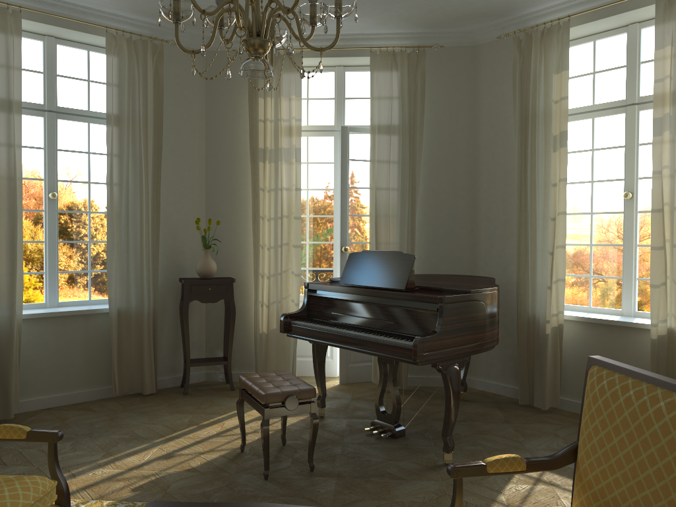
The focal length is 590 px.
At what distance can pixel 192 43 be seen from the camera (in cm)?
603

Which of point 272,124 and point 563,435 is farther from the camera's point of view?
point 272,124

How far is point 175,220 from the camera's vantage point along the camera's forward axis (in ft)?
19.7

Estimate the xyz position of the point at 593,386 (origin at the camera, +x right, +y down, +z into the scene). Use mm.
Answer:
(929, 484, 2131)

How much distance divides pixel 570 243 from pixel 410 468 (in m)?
2.81

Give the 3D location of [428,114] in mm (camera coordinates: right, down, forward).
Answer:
(924, -1425, 6002)

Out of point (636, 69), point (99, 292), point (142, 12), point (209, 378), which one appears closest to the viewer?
point (636, 69)

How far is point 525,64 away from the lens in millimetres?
5326

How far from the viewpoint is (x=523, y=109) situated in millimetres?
5333

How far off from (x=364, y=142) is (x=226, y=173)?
1491 millimetres

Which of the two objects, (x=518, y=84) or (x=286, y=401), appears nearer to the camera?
(x=286, y=401)

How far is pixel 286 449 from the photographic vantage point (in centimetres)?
424

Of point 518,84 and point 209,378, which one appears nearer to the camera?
point 518,84

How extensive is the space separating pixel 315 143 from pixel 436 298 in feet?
10.1

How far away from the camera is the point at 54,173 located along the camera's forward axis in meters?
5.50

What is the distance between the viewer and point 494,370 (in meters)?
5.83

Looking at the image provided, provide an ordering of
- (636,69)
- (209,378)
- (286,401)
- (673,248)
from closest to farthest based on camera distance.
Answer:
(286,401) → (673,248) → (636,69) → (209,378)

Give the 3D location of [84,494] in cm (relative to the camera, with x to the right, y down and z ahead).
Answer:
(-151, 143, 349)

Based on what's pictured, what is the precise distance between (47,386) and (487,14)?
523cm

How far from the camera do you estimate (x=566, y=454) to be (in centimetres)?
220

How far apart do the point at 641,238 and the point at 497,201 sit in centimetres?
133

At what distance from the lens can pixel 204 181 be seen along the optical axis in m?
6.19

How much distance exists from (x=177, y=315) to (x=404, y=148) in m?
2.88
